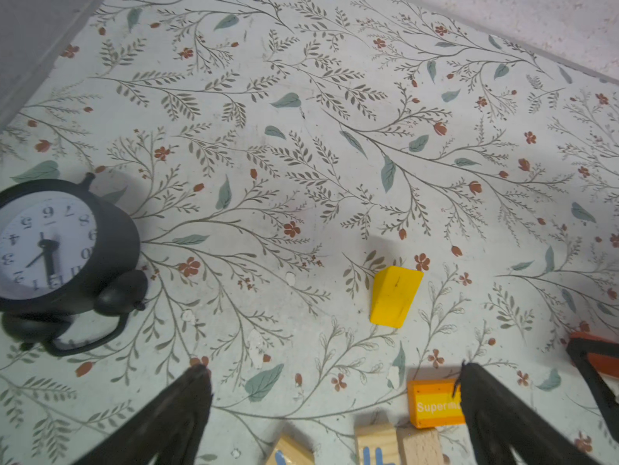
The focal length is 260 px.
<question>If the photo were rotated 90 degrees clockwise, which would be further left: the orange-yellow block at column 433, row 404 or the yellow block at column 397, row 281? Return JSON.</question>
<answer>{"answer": "the orange-yellow block"}</answer>
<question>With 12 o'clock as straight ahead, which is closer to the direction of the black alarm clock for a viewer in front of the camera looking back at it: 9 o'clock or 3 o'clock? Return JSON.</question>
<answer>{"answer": "3 o'clock"}</answer>
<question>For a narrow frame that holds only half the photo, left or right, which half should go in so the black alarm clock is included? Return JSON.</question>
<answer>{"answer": "left"}</answer>
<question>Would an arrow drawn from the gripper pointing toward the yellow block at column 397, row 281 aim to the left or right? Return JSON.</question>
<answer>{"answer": "right"}</answer>
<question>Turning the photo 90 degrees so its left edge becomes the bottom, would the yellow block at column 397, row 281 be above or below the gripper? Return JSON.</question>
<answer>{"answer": "above"}</answer>
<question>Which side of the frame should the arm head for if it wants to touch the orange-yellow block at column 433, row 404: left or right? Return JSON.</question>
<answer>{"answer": "right"}</answer>
